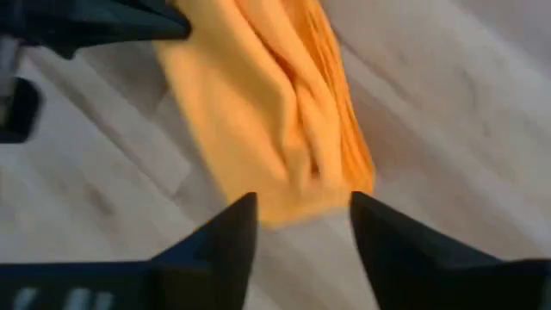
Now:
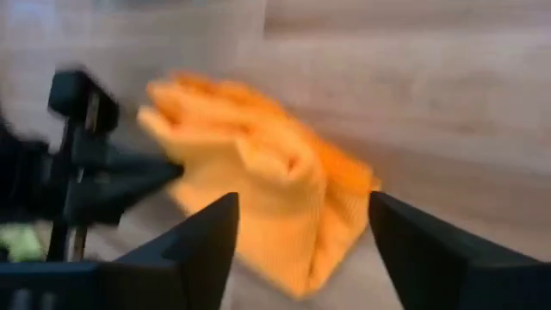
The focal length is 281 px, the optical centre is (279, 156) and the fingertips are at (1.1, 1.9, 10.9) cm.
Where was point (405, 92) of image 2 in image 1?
[474, 104]
